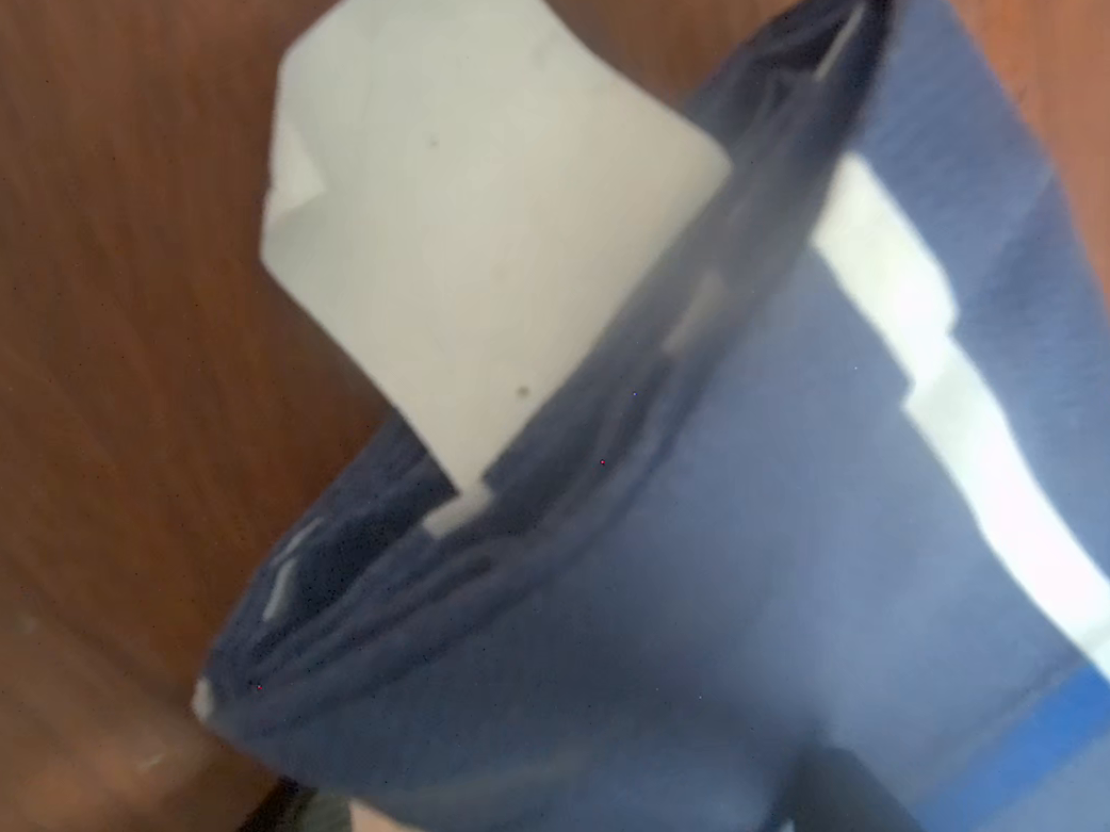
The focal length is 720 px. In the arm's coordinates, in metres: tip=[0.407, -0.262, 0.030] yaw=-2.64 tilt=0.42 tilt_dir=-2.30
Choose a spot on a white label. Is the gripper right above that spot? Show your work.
White label: pixel (468, 212)
Going straight down, the gripper lands at: (549, 687)
Offset right in the image: about -0.010 m
Offset up in the image: about 0.068 m
Image right, in the arm's axes = (cos(yaw), sin(yaw)) = (cos(-2.64), sin(-2.64)) = (-0.877, -0.481)
Image up, in the arm's axes = (-sin(yaw), cos(yaw)) = (0.481, -0.877)
Move = offset right * image right + offset up * image up = -0.010 * (-0.877, -0.481) + 0.068 * (0.481, -0.877) = (0.041, -0.055) m
Goal = tip + move = (0.407, -0.262) + (0.041, -0.055) = (0.448, -0.317) m
Length of the move = sqrt(0.041^2 + (-0.055)^2) = 0.069 m
Lined up (within 0.02 m)? 0.069 >= 0.02, so no
